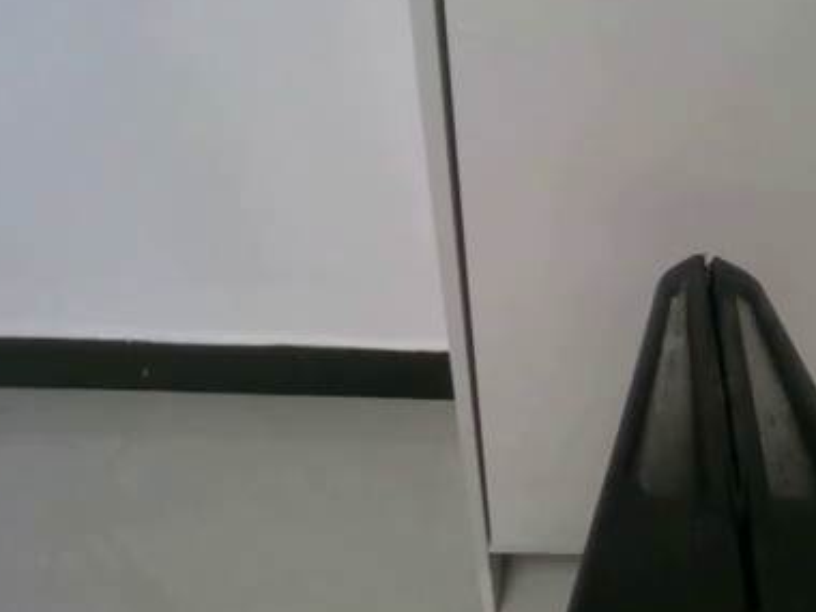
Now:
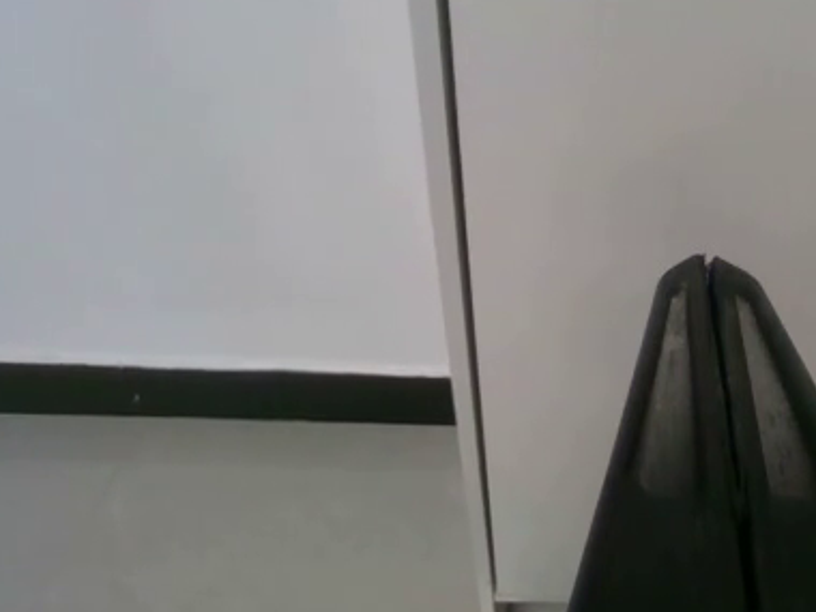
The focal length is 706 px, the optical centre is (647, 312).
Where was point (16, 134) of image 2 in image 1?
[30, 114]
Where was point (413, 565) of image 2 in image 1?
[412, 529]
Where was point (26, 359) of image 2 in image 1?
[38, 335]
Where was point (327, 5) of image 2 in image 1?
out of view
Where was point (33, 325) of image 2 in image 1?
[44, 301]
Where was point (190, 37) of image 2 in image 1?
[196, 19]
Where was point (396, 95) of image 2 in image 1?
[393, 75]
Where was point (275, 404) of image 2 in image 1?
[278, 379]
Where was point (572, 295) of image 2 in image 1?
[557, 244]
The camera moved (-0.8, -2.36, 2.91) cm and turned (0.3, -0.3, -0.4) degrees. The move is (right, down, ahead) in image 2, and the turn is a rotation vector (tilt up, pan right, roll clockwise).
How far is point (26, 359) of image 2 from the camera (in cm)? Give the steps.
Match in image 1: (38, 335)
Lens distortion: small
Corrected for the turn = (38, 335) rotated by (-0.3, 0.3, 0.4) degrees = (44, 334)
Parallax in y = 334 - 359 = -25 px
Pixels from centre = 334 - 312 = 22 px
Depth = (focal length · move down - pixels from centre · move ahead) / parallax = (706 · (-2.36) - 22 · 2.91) / (-25) = (-1666.16 - 64.02) / (-25) = -1730.18 / (-25) = 69.2 cm
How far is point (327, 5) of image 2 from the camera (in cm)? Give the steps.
Match in image 1: out of view, so can't triangulate
Depth ≈ 49.1 cm
